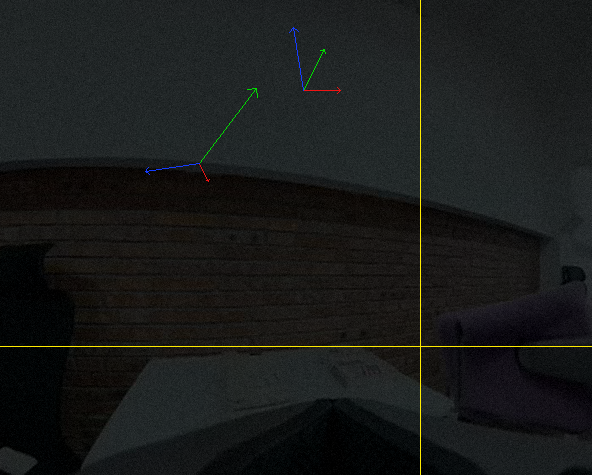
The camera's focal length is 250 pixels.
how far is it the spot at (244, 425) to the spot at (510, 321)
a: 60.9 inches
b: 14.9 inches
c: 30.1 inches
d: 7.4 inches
d
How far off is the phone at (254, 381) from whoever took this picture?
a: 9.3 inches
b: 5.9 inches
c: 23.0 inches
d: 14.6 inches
c
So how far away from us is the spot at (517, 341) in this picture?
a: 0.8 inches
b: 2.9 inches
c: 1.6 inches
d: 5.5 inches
d
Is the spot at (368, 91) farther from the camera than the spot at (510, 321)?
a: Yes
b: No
a
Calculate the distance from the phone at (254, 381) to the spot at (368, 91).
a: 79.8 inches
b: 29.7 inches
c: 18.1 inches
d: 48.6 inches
d
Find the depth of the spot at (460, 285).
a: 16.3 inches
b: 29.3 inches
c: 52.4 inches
c
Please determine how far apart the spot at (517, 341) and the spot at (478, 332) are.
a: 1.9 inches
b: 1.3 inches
b
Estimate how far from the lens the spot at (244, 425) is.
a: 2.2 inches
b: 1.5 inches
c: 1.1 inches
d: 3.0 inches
d
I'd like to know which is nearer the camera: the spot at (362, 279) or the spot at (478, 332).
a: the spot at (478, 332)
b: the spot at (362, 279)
a
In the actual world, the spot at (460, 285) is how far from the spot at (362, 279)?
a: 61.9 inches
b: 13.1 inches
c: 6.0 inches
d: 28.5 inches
d
